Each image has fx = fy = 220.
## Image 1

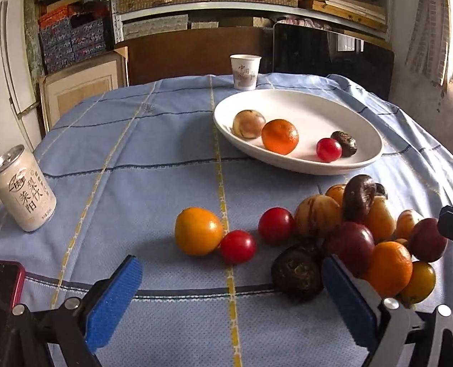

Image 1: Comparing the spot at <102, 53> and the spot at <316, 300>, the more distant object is the spot at <102, 53>.
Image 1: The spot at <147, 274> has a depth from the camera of 160 mm.
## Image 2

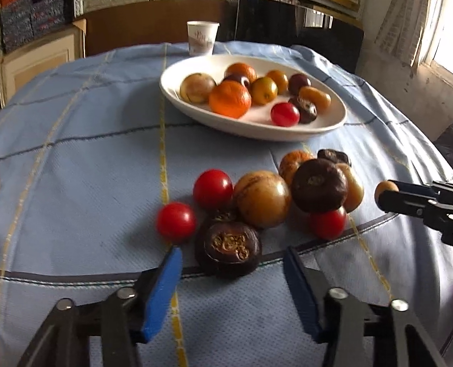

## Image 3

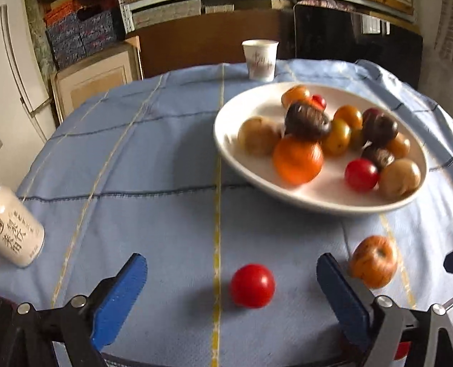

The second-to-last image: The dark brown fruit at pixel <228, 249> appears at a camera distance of 129 mm.
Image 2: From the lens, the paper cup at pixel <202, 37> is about 409 mm away.
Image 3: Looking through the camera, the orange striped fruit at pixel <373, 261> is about 118 mm away.
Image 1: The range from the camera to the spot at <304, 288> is 135 mm.
